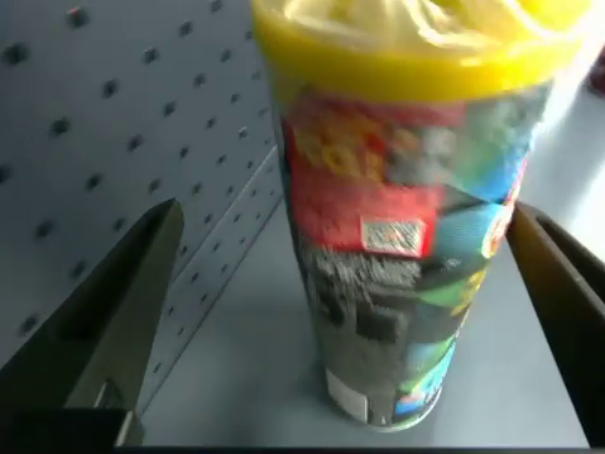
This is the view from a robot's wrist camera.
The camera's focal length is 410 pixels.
Compute the depth of the spot at pixel (566,184) in camera coordinates. A rough figure will do.
=> About 326 millimetres
Compute the depth of the spot at pixel (369,149) in camera coordinates. A rough figure will do.
=> About 85 millimetres
Compute the depth of the spot at pixel (200,344) in camera coordinates. A rough figure will do.
=> About 261 millimetres
Compute the depth of the spot at pixel (195,90) in camera coordinates. A rough figure will do.
=> About 211 millimetres
Compute the depth of the spot at pixel (126,213) in camera coordinates. A rough figure will do.
=> About 187 millimetres
Compute the depth of the spot at pixel (432,359) in camera coordinates. A rough figure will do.
=> About 156 millimetres
